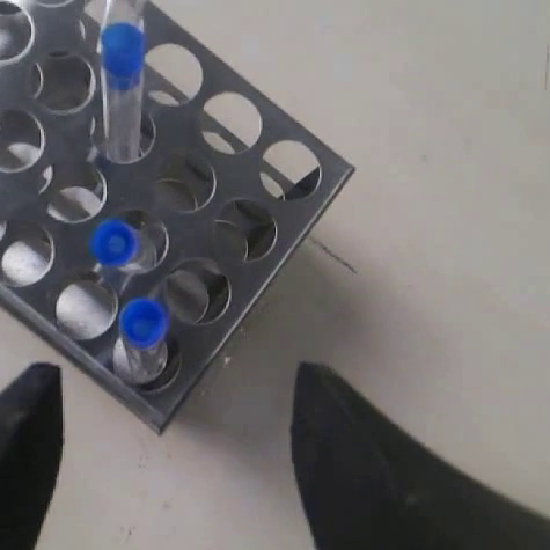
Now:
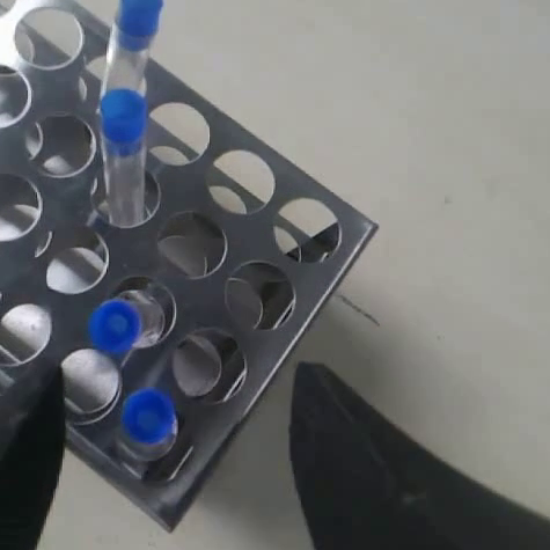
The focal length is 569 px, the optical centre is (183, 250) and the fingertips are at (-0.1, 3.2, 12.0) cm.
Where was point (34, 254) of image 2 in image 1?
[37, 188]
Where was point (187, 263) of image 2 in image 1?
[179, 202]
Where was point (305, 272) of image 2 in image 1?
[286, 210]
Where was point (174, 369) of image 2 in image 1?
[166, 299]
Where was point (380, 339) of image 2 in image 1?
[357, 286]
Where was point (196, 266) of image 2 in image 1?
[187, 204]
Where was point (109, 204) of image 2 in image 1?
[107, 141]
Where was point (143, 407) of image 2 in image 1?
[139, 316]
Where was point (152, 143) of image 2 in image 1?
[148, 86]
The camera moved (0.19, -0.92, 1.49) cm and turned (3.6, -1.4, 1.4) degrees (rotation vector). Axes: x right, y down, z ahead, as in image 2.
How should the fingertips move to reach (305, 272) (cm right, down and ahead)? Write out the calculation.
Same point in image 1: (286, 210)
Lens distortion: small
Without the rotation = (286, 210) rotated by (-3.6, 1.4, -1.4) degrees = (300, 243)
Disparity in y = 243 - 272 = -29 px
Pixels from centre = 243 - 250 = -7 px
Depth = (focal length · move down - pixels from centre · move ahead) / disparity = (569 · (-0.92) - (-7) · 1.49) / (-29) = (-523.48 - (-10.43)) / (-29) = -513.05 / (-29) = 17.7 cm
Right of the camera = (x - centre x) · depth / focal length = (305 - 183) · 17.7 / 569 = 3.8 cm
Down from the camera = (y - centre y) · depth / focal length = (272 - 250) · 17.7 / 569 = 0.7 cm
From the fingertips = (right, down, depth) - fingertips = (3.8, 0.7, 17.7) - (-0.1, 3.2, 12.0) = (3.9, -2.5, 5.7) cm
Between the fingers? no
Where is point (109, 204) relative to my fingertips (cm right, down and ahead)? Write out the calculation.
Same point in image 1: (107, 141)
Lens distortion: small
Without the rotation = (107, 141) rotated by (-3.6, 1.4, -1.4) degrees = (120, 180)
Disparity in y = 180 - 204 = -24 px
Pixels from centre = 180 - 250 = -70 px
Depth = (focal length · move down - pixels from centre · move ahead) / disparity = (569 · (-0.92) - (-70) · 1.49) / (-24) = (-523.48 - (-104.3)) / (-24) = -419.18 / (-24) = 17.5 cm
Right of the camera = (x - centre x) · depth / focal length = (109 - 183) · 17.5 / 569 = -2.3 cm
Down from the camera = (y - centre y) · depth / focal length = (204 - 250) · 17.5 / 569 = -1.4 cm
From the fingertips = (right, down, depth) - fingertips = (-2.3, -1.4, 17.5) - (-0.1, 3.2, 12.0) = (-2.2, -4.6, 5.5) cm
Between the fingers? no
